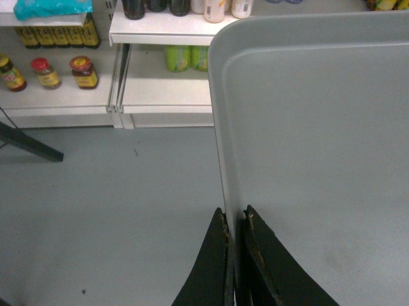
estimated depth of the spot at (373, 145)	4.8 in.
the spot at (229, 97) z distance from camera	5.4 in.
distance camera to the spot at (313, 178)	4.5 in.
the spot at (351, 53) rearward offset from the spot at (363, 256)	2.1 in.
the spot at (249, 35) depth estimate	5.7 in.
estimated depth of the spot at (13, 98)	38.2 in.
3D distance between the spot at (351, 53) and the spot at (373, 145)	2.5 in.
